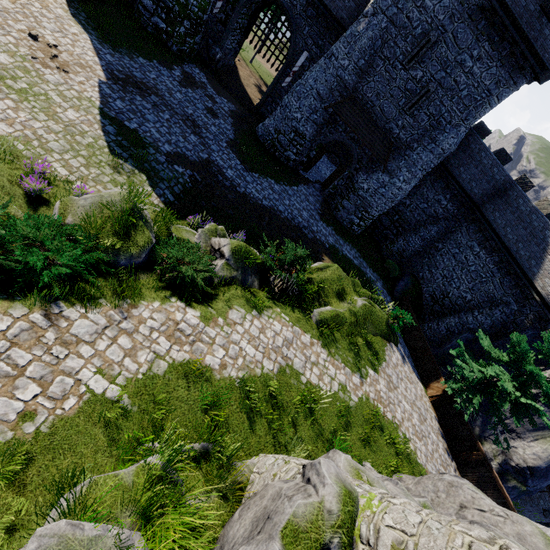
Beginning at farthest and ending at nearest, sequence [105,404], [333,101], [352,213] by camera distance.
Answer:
[352,213]
[333,101]
[105,404]

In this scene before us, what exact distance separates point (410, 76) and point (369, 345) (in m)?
17.3

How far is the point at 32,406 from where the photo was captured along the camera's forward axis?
4625mm

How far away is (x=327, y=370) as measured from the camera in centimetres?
1002

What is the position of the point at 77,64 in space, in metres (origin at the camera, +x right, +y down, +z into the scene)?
(-9.10, -9.70, 12.70)

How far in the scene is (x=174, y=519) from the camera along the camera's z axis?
4.18 meters

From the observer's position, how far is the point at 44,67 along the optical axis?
1141 cm

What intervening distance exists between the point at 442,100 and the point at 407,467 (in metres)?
20.9

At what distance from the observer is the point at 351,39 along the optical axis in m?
17.0

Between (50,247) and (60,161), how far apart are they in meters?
5.97

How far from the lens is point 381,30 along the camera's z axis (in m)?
16.6

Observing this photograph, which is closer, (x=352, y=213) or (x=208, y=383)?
(x=208, y=383)

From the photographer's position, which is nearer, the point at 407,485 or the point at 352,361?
the point at 407,485

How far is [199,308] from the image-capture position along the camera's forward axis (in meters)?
7.96

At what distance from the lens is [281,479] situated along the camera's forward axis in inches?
210

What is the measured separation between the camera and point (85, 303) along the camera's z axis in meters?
6.07

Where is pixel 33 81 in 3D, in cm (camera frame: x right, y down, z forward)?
(-944, -756, 1073)

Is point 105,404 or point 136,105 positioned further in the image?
point 136,105

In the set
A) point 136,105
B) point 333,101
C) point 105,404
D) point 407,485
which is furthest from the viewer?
point 333,101

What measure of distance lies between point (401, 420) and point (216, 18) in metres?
29.3

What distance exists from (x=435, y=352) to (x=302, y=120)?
1939 cm

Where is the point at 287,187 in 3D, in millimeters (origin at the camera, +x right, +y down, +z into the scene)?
(927, -6492, 20469)

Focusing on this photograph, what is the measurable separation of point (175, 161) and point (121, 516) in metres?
13.6
